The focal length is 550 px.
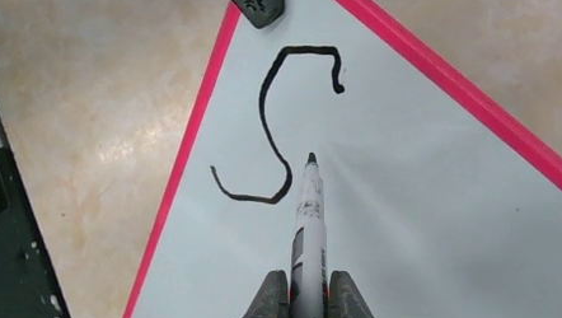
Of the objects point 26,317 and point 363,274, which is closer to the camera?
point 363,274

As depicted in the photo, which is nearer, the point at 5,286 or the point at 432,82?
the point at 432,82

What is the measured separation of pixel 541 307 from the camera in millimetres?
172

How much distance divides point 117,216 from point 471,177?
1.032 feet

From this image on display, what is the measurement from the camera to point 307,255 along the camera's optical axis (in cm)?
14.2

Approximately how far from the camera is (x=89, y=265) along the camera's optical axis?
0.420m

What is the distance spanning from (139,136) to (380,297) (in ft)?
0.915

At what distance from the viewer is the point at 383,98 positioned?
7.12 inches

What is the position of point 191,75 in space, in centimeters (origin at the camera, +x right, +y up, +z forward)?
(-6.8, 6.3, 44.0)

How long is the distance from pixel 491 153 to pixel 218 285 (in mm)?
163

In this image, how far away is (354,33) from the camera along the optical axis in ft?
0.580

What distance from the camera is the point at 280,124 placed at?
0.213 meters

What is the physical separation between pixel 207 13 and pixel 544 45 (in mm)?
259

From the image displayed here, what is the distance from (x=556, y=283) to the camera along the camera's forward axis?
166 mm

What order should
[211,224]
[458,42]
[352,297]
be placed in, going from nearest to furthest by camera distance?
[352,297]
[211,224]
[458,42]

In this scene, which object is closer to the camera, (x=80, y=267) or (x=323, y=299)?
(x=323, y=299)

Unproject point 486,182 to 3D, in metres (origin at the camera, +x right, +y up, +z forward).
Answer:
(0.066, -0.007, 0.170)

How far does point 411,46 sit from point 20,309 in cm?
37.4

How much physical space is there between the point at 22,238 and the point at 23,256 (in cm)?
1.4

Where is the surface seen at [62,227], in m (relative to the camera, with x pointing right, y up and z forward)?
(-0.165, -0.053, 0.430)

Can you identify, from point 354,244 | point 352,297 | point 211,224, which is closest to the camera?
point 352,297

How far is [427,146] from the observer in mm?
178

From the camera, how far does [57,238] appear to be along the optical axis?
429mm
